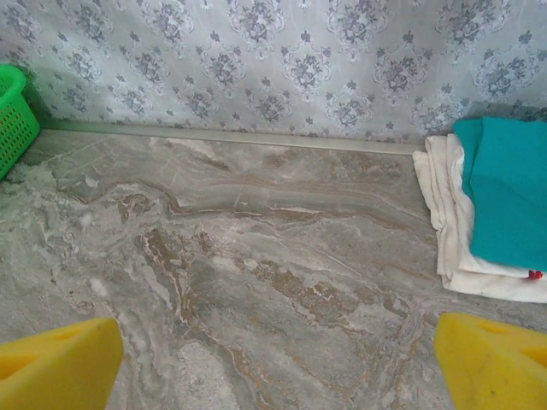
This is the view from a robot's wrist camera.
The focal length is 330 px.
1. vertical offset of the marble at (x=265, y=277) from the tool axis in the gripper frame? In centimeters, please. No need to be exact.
down 17
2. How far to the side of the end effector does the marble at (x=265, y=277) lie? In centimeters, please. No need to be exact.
left 1
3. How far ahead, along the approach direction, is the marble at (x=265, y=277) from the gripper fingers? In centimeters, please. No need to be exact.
24
